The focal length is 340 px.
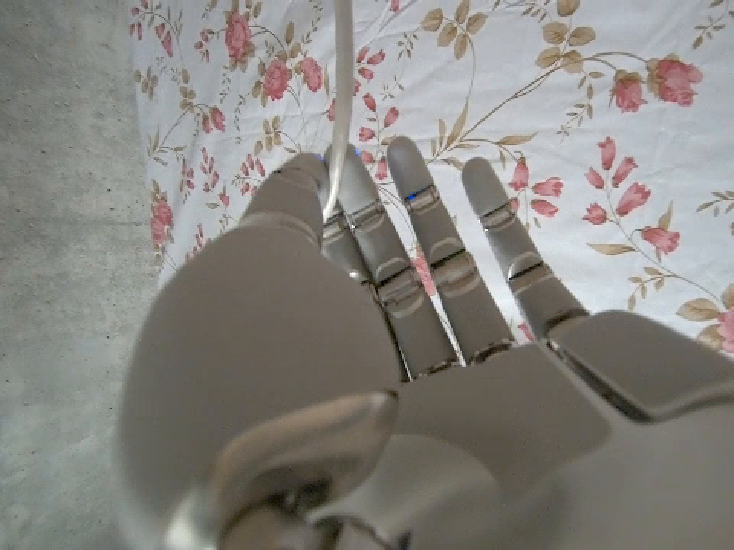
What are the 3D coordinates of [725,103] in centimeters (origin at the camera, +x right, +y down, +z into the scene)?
(27.6, -12.2, 24.1)

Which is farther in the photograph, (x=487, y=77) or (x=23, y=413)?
(x=23, y=413)

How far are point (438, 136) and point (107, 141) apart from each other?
0.731 m

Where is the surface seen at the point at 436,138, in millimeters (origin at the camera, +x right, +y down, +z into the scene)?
(79, -139, 376)

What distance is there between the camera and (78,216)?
2.445 ft

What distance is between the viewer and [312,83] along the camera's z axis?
0.468 meters

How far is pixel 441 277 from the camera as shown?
0.406 ft

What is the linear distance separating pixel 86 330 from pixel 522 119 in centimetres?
92.1

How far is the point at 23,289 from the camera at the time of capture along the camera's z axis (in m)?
0.697

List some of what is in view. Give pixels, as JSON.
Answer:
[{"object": "white Ethernet cable", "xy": [346, 61]}]

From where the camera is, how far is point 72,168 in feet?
2.378

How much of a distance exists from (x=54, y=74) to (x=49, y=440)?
668 mm

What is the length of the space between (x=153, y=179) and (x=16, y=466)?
589 mm

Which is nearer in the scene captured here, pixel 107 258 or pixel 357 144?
pixel 357 144

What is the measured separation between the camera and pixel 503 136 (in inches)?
13.21

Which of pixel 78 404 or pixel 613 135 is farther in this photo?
pixel 78 404

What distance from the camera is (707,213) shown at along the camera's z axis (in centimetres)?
25.0

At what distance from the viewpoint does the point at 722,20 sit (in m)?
0.239
